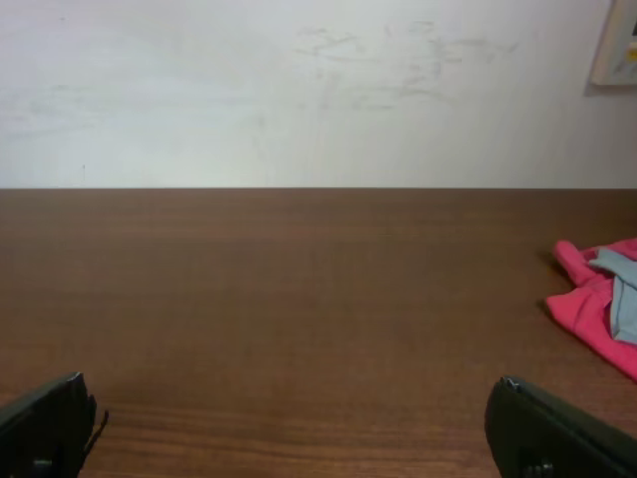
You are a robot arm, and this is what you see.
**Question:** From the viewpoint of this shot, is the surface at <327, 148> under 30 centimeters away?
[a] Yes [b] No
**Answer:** [b]

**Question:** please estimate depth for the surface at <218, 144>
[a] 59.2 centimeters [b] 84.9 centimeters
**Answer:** [a]

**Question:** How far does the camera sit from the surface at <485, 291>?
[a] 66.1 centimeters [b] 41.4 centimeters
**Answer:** [b]

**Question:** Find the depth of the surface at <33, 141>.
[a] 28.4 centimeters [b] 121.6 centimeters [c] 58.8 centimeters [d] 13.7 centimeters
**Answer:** [c]

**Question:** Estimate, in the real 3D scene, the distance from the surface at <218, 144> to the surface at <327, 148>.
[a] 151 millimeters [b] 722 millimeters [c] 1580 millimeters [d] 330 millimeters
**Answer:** [a]

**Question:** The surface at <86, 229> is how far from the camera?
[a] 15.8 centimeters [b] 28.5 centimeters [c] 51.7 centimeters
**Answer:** [c]

